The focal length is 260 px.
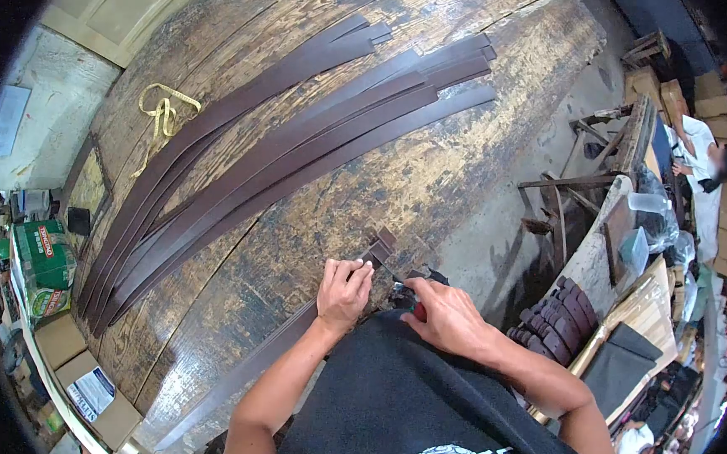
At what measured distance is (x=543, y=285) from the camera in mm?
1302

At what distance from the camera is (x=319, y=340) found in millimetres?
369

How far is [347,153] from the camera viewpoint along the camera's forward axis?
449 mm

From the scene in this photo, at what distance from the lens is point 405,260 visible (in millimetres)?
478

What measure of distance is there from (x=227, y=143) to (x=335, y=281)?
1.089 feet

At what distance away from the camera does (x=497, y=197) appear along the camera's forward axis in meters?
1.28

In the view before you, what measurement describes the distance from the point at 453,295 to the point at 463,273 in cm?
110.5

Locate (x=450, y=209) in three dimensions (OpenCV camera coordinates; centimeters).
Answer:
(16.7, -3.4, 47.5)

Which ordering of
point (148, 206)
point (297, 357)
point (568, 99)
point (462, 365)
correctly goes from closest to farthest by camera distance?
point (462, 365) → point (297, 357) → point (148, 206) → point (568, 99)

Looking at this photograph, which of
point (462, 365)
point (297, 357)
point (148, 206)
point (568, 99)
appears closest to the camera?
point (462, 365)

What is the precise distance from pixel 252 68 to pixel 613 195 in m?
1.09

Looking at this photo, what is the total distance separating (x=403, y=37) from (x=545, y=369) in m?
0.63

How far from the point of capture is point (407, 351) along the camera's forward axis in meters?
0.31

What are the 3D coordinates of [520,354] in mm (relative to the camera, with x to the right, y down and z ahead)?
(194, 158, 248)

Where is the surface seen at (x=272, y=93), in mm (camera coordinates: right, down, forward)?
(-175, -257, 424)

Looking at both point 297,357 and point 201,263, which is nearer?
point 297,357

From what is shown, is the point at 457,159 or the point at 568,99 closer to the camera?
the point at 457,159

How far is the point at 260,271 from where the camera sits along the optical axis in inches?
18.13

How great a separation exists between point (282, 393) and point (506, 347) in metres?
0.31

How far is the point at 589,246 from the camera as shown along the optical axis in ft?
1.84

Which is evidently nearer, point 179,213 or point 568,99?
point 179,213

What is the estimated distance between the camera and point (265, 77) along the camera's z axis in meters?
0.42

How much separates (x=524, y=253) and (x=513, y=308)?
1.117ft
